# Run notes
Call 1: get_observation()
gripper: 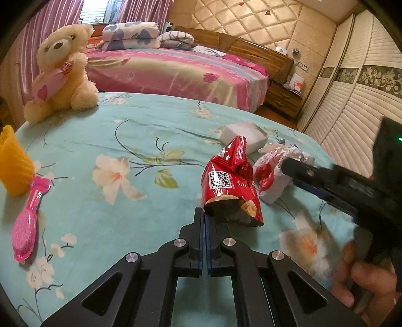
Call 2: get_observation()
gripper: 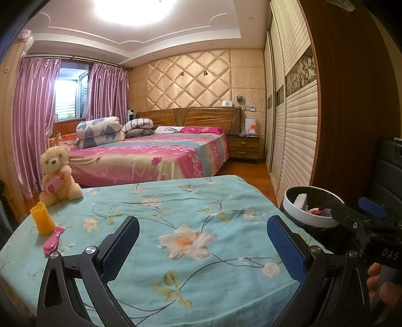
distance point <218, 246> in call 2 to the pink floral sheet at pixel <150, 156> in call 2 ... 790 mm
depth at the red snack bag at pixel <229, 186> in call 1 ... 118 mm
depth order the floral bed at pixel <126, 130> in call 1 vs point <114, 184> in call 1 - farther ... the floral bed at pixel <126, 130> in call 1
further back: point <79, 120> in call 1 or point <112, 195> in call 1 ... point <79, 120> in call 1
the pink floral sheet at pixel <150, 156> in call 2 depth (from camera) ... 935 mm
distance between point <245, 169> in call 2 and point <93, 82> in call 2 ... 3365 mm
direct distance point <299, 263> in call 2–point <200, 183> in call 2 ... 491 mm
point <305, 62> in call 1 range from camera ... 1497 mm
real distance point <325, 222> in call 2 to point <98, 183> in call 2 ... 1473 mm
